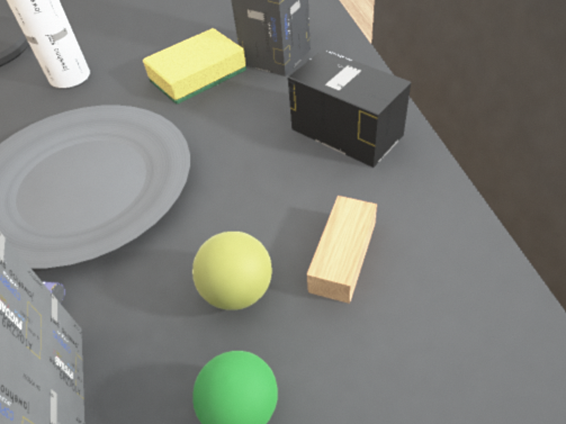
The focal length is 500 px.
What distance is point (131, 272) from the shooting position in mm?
474

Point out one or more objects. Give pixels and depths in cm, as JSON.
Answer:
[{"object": "block", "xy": [342, 250], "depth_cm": 43.6}, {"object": "plate", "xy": [81, 182], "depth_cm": 55.3}, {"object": "box", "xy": [349, 106], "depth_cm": 50.1}, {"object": "ball", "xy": [232, 270], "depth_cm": 39.3}]

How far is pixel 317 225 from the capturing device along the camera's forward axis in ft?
1.618

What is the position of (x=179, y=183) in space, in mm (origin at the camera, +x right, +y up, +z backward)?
(-107, 29, -524)

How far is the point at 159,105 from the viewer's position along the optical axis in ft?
2.100

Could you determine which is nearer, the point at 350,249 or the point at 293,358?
the point at 293,358

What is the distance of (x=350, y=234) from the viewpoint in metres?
0.446

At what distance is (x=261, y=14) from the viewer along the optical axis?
60.9 centimetres

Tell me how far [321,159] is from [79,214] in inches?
10.29

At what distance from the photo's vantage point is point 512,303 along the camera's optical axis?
1.379ft

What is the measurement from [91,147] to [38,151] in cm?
5.9

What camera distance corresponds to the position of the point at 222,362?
0.347m

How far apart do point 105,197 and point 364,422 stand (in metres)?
0.346

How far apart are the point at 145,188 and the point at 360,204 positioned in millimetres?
231

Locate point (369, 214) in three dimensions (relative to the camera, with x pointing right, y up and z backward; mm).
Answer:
(81, -2, -460)

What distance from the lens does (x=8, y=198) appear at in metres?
0.542

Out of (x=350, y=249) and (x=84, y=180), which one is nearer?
(x=350, y=249)

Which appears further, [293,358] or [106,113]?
[106,113]
